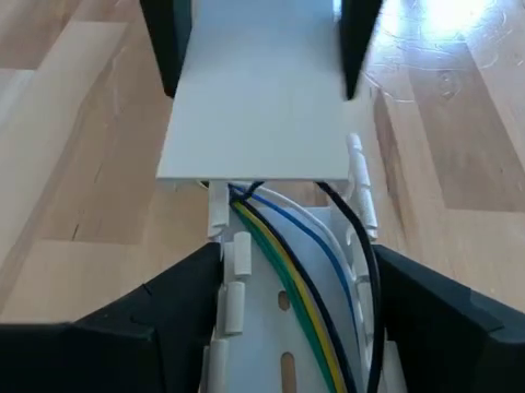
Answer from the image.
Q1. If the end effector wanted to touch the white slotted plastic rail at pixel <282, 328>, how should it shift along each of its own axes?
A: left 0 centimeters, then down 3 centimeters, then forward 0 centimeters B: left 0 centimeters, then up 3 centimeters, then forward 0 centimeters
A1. A

